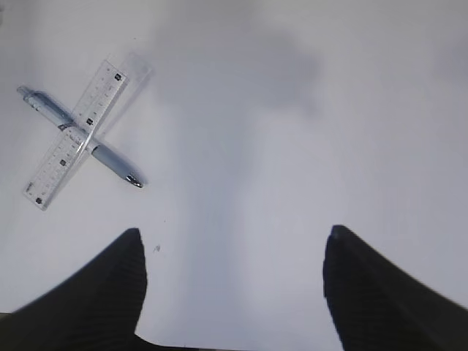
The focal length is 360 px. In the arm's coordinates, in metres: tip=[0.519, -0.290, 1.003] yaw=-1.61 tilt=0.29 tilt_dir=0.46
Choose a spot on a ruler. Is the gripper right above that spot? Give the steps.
Ruler: at (80, 135)
Where the gripper would land: (260, 151)
Gap right in the image ~ -0.165 m
Gap up in the image ~ 0.013 m
Image right, in the arm's axes = (cos(yaw), sin(yaw)) = (cos(-1.61), sin(-1.61)) = (-0.039, -0.999)
Image up, in the arm's axes = (-sin(yaw), cos(yaw)) = (0.999, -0.039)
Move = gap right * image right + gap up * image up = -0.165 * (-0.039, -0.999) + 0.013 * (0.999, -0.039) = (0.019, 0.164) m
Target = tip + move = (0.519, -0.290) + (0.019, 0.164) = (0.538, -0.126) m
Distance to move = sqrt(0.019**2 + 0.164**2) = 0.165 m
Lined up (within 0.02 m)? 0.165 >= 0.02, so no
